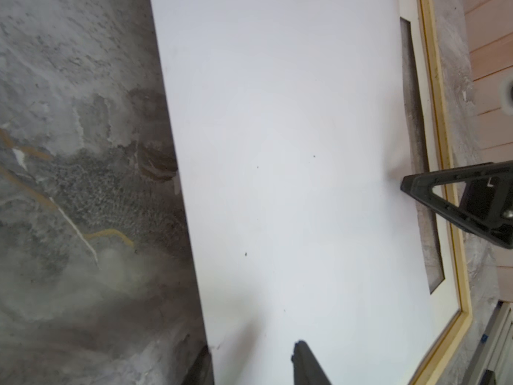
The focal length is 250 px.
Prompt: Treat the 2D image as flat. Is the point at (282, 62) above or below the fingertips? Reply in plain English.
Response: The point at (282, 62) appears above the fingertips in the 2D image.

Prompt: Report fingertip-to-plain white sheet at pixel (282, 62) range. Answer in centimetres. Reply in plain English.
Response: Estimated at 14.4 cm.

